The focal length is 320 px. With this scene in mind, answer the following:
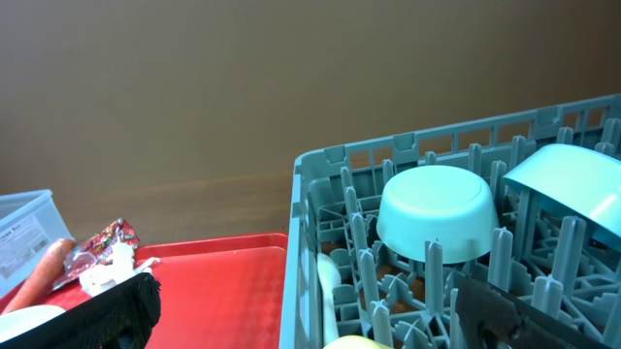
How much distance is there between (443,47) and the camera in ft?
1.73

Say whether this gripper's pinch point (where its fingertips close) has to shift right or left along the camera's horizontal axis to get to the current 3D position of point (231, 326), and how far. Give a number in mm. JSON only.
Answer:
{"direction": "left", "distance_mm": 77}

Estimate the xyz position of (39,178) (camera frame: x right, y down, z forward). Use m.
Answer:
(-0.645, 0.013, 0.749)

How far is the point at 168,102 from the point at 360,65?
1.250 ft

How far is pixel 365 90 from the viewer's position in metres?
0.57

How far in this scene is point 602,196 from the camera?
0.22m

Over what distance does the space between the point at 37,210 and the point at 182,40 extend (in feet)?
1.20

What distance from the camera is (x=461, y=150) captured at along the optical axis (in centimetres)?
43.0

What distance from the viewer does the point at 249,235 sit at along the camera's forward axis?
18.34 inches

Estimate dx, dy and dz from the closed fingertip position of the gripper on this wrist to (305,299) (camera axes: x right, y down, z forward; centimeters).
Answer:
(-0.2, 5.5, 13.0)

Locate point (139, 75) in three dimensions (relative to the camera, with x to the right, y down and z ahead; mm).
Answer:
(-328, -192, 609)

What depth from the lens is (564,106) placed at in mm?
399

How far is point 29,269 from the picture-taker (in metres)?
0.46

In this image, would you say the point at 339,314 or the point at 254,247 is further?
the point at 254,247

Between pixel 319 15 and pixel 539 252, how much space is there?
1.501 feet

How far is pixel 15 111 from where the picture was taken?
26.65 inches

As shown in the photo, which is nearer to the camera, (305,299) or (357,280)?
(305,299)

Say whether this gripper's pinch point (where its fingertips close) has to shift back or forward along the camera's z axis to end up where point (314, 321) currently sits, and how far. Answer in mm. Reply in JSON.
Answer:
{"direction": "forward", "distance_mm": 139}

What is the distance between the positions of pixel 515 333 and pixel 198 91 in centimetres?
62.9

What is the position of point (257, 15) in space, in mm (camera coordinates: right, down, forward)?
(-86, -272, 538)

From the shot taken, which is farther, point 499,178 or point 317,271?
point 499,178

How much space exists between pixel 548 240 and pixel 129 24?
711 millimetres

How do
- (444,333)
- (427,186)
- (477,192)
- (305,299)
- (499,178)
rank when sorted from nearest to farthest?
(305,299)
(444,333)
(477,192)
(427,186)
(499,178)

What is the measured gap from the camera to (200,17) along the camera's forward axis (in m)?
0.55

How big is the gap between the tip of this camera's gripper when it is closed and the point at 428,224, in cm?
20.8

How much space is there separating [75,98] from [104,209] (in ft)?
0.78

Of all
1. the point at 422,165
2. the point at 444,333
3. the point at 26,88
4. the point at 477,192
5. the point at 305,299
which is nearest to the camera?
the point at 305,299
